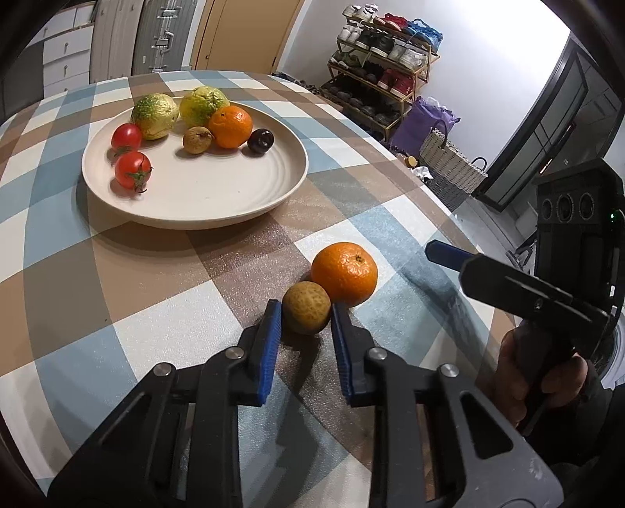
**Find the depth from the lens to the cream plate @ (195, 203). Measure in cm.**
Roughly 15.9 centimeters from the viewpoint.

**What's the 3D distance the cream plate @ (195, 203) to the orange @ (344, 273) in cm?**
The distance is about 11.4 centimeters.

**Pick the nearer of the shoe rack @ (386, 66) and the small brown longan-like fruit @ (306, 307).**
Should be the small brown longan-like fruit.

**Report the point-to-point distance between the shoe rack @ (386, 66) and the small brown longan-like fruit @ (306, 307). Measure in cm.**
My estimate is 172.2 centimeters.

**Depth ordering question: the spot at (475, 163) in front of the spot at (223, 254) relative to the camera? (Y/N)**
N.

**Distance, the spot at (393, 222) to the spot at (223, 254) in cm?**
roughly 17.7 centimeters

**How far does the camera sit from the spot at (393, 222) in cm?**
It's 24.3 centimeters away.

